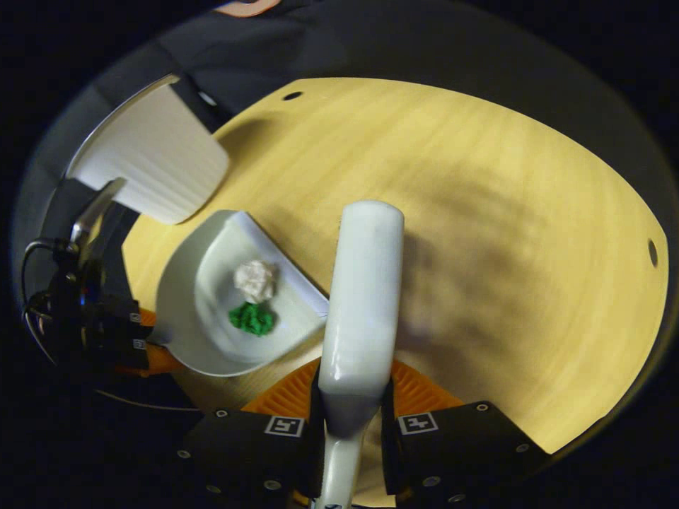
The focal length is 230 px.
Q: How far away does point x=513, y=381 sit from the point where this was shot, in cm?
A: 13.1 centimetres
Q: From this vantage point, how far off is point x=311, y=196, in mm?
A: 270 millimetres
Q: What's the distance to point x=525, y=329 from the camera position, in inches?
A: 5.8 inches
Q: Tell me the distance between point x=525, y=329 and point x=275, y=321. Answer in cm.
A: 24.8 centimetres
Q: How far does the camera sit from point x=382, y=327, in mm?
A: 105 millimetres
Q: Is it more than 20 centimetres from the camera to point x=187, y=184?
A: yes
